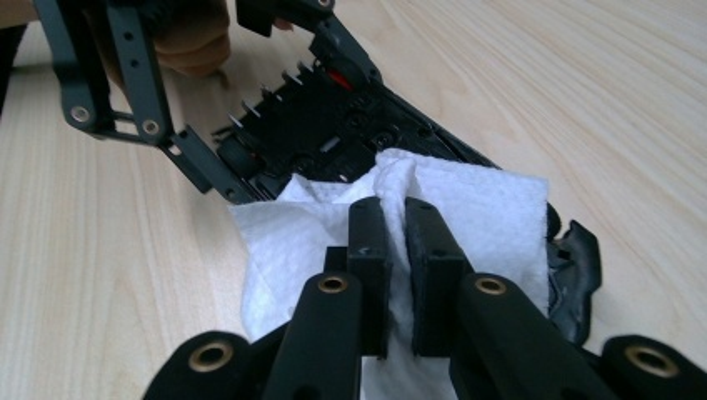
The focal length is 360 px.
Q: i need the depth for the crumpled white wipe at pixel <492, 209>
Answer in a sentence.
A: The z-distance from the camera to the crumpled white wipe at pixel <492, 209> is 9.6 cm.
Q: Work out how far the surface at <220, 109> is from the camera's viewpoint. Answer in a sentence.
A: The surface at <220, 109> lies at roughly 21.1 cm from the camera.
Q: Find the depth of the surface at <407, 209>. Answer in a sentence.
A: From the lens, the surface at <407, 209> is about 9.3 cm away.
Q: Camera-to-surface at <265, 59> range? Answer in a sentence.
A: The surface at <265, 59> is at a depth of 23.4 cm.
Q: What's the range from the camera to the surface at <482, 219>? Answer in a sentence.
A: From the viewpoint of this photo, the surface at <482, 219> is 9.7 cm away.
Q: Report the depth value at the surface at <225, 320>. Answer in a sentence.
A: Along the camera's viewing axis, the surface at <225, 320> is 13.9 cm out.
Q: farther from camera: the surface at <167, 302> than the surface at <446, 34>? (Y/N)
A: N
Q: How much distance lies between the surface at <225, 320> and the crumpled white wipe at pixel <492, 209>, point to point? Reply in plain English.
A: Straight-line distance, the surface at <225, 320> to the crumpled white wipe at pixel <492, 209>: 10.6 cm.
